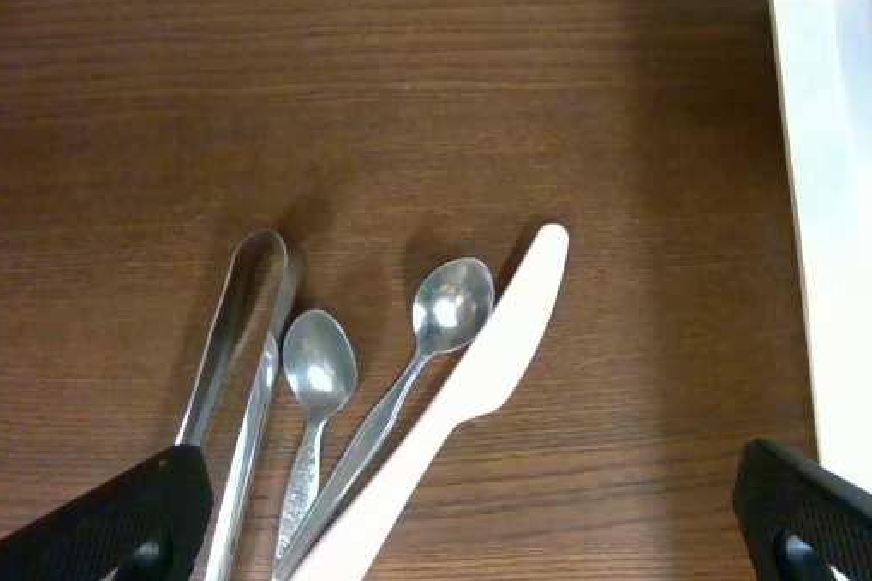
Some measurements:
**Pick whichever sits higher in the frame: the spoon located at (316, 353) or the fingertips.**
the spoon located at (316, 353)

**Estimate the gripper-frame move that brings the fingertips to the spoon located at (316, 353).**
5.5 cm left, 3.8 cm down, 9.2 cm forward

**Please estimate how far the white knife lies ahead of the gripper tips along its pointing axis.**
about 10.0 cm

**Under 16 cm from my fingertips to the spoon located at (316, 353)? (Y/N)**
Y

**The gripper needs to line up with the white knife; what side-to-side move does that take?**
0.5 cm right

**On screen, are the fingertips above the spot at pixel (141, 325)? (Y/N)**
N

